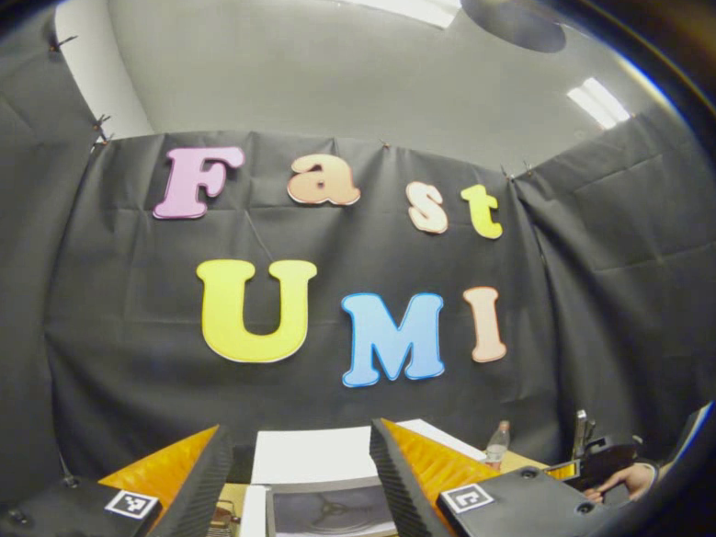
(1) Estimate the camera's range to the spot at pixel (73, 211). Give it in m. No need to be exact. Return JSON.
Solution: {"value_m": 0.62}
(2) Looking at this photo, what's the depth of the spot at pixel (403, 250)? Give it in m. No need to be exact. Return JSON.
Solution: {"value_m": 1.01}
(3) Quick one: depth of the spot at pixel (86, 404)? Give it in m. No need to be exact. Return JSON.
Solution: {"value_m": 0.47}
(4) The spot at pixel (216, 218) or the spot at pixel (280, 413), farther from camera? Return JSON.
Solution: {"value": "spot at pixel (216, 218)"}
(5) The spot at pixel (313, 400) — depth? Give it in m. No need to be exact. Return JSON.
Solution: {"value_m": 0.76}
(6) Let me know the depth of the spot at pixel (124, 234). Give it in m. No need to be exact. Return JSON.
Solution: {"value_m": 0.71}
